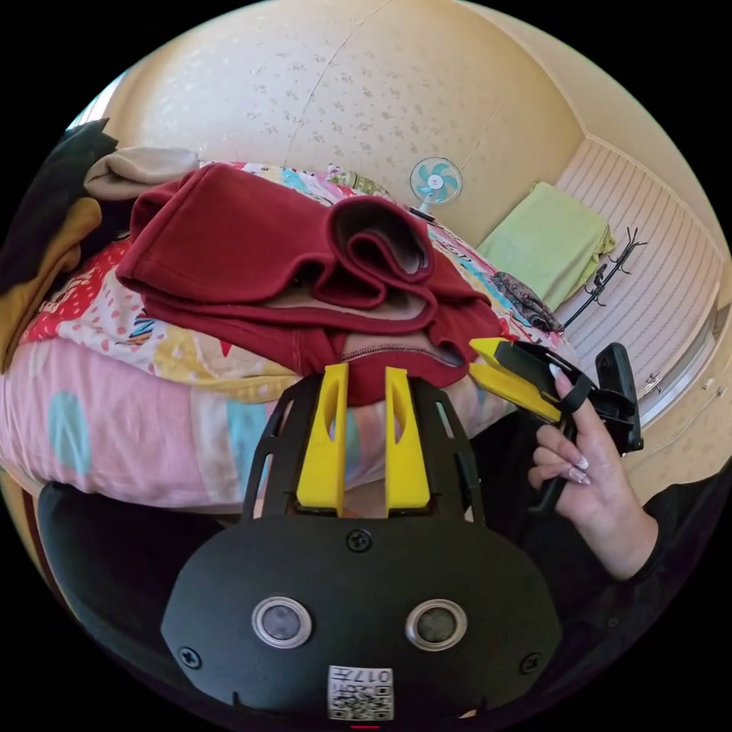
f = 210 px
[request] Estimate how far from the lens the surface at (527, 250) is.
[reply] Close to 1.78 m.
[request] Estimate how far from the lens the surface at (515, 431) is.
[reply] Close to 0.43 m.
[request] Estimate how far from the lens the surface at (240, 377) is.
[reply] Close to 0.15 m.
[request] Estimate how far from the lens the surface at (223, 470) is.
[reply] Close to 0.13 m.
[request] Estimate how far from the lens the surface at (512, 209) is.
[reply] Close to 1.81 m.
